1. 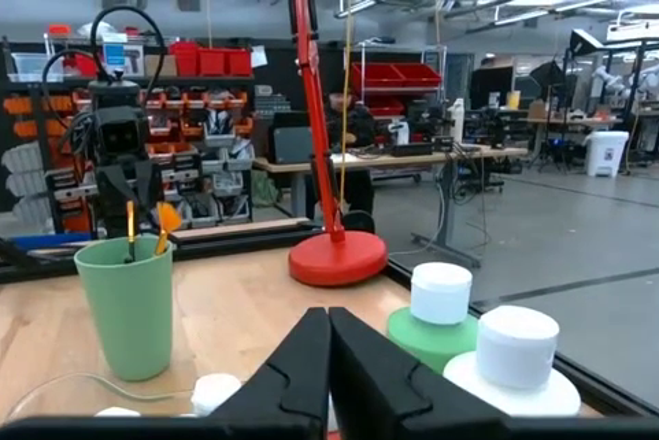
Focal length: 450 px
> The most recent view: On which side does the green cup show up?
left
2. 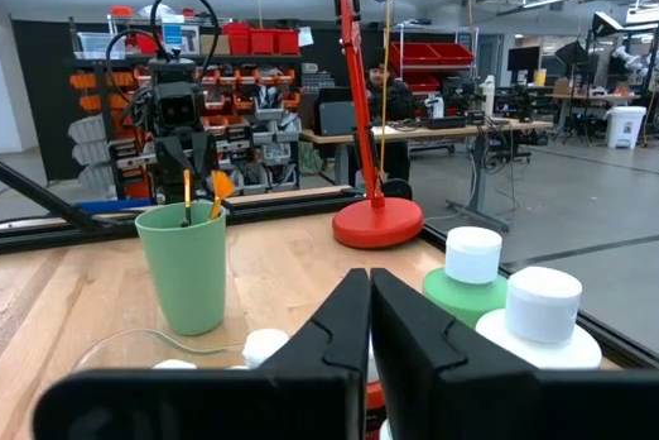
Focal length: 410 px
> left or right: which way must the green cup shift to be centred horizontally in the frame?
right
